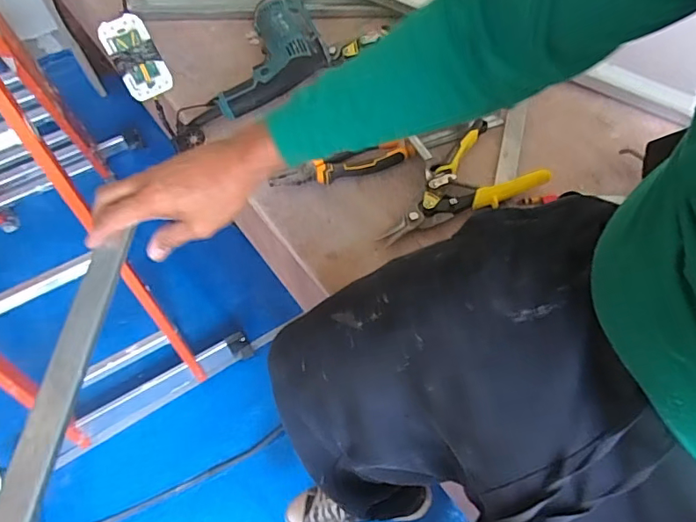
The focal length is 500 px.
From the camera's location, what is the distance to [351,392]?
0.49 metres

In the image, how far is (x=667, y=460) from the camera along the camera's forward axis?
0.39m

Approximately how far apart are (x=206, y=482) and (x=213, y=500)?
4.0 centimetres

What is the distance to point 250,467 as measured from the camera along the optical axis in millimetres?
1142

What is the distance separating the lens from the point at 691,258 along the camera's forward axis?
1.027ft

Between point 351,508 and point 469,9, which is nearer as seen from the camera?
point 469,9

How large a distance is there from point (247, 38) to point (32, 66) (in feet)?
1.77

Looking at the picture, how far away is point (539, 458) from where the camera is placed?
0.42m

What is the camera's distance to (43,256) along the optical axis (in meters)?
1.38

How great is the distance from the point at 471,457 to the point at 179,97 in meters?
0.64

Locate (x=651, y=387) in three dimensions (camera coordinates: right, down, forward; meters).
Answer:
(0.220, 0.091, 0.362)

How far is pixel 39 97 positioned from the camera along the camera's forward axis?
105.6cm

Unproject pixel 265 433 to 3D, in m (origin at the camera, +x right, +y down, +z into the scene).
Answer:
(-0.197, 0.415, 1.199)

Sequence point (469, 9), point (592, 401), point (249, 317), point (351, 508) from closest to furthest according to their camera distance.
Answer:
1. point (469, 9)
2. point (592, 401)
3. point (351, 508)
4. point (249, 317)

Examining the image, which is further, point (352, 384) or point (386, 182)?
point (386, 182)

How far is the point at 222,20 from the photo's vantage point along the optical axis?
33.06 inches

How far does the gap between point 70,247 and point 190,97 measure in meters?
0.82

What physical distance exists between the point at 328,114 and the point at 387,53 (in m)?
0.07

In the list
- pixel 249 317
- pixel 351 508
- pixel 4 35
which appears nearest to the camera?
pixel 351 508

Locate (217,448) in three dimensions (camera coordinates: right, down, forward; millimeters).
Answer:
(-311, 447, 1191)

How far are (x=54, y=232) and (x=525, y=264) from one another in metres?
1.34

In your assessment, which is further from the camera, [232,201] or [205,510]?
[205,510]

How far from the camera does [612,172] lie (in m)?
0.68
